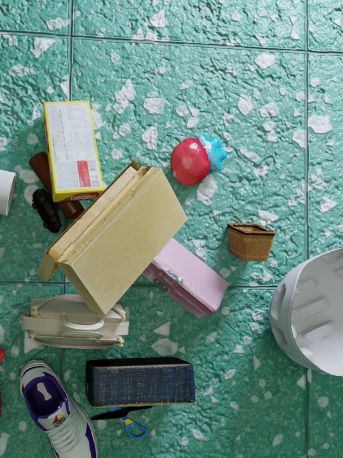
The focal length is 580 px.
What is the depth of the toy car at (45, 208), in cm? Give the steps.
Endpoints: (35, 190), (59, 231)
Real size ≈ 9.2 cm
Size in the image = √((59 − 35)² + (231 − 190)²) = 48 px
Distance from the camera = focal length × real size ÷ size in the image = 580 × 9.2 ÷ 48 = 111.2 cm
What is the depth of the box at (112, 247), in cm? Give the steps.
Endpoints: (166, 178), (73, 285)
Real size ≈ 25.3 cm
Size in the image = √((166 − 73)² + (285 − 178)²) = 142 px
Distance from the camera = focal length × real size ÷ size in the image = 580 × 25.3 ÷ 142 = 103.3 cm
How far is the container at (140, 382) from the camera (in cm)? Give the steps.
Endpoints: (85, 384), (194, 379)
Real size ≈ 20.2 cm
Size in the image = √((194 − 85)² + (384 − 379)²) = 109 px
Distance from the camera = focal length × real size ÷ size in the image = 580 × 20.2 ÷ 109 = 107.5 cm
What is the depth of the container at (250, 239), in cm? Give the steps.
Endpoints: (227, 235), (274, 235)
Real size ≈ 9.2 cm
Size in the image = 274 − 227 = 47 px
Distance from the camera = focal length × real size ÷ size in the image = 580 × 9.2 ÷ 47 = 113.5 cm
